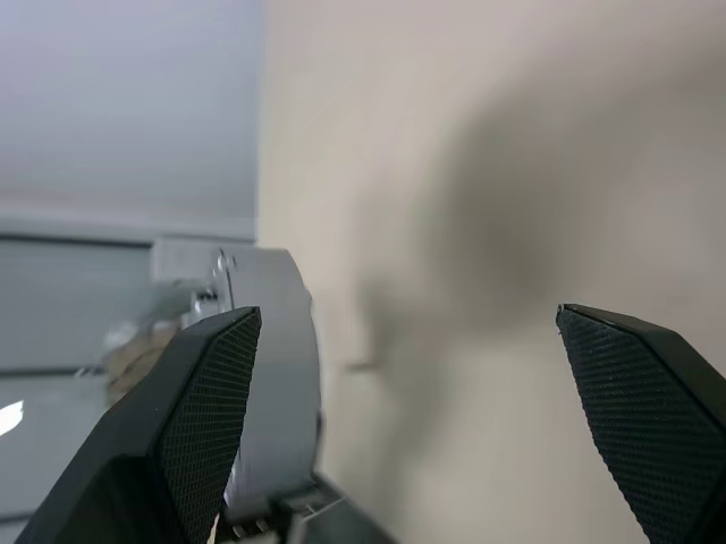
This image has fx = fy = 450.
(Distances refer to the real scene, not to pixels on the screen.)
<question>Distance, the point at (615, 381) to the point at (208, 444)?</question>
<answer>Roughly 7.1 cm in a straight line.</answer>
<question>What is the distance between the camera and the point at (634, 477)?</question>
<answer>7.5 cm.</answer>
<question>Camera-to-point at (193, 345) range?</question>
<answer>I'd estimate 7.5 cm.</answer>
